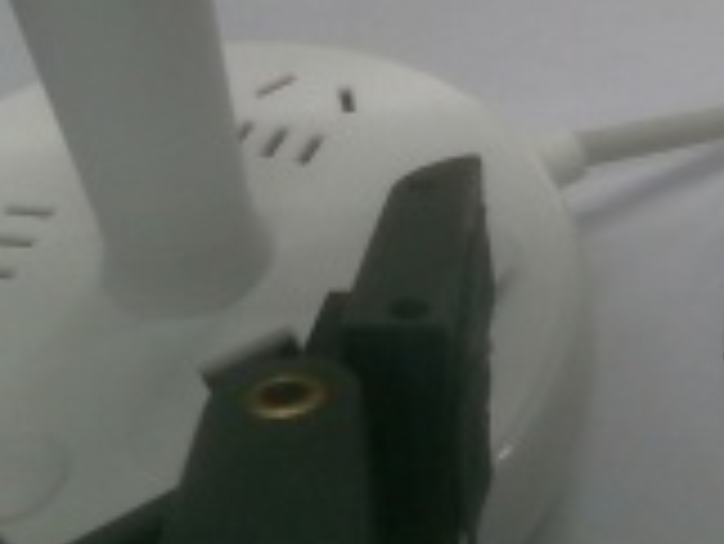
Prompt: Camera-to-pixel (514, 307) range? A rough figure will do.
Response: 137 mm

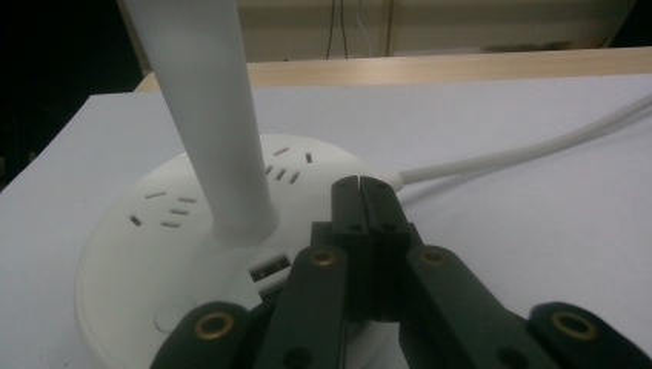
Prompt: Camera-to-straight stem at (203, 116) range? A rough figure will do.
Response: 83 mm

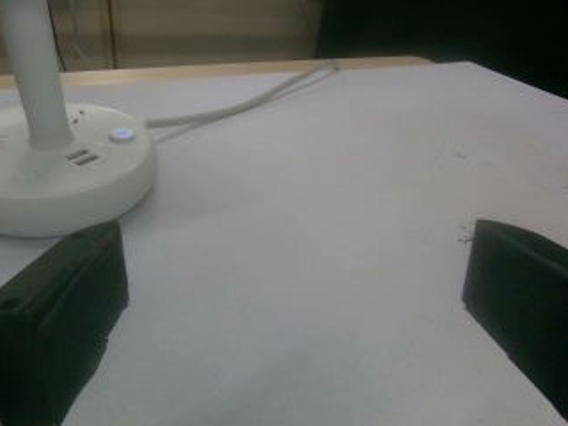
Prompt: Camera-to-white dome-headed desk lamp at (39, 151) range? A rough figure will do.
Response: 205 mm

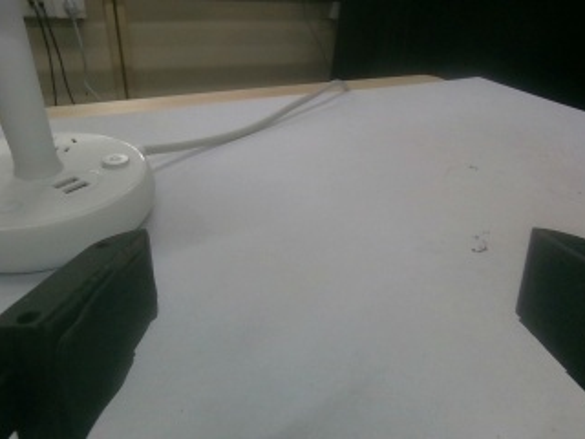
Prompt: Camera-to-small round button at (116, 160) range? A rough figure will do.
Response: 239 mm

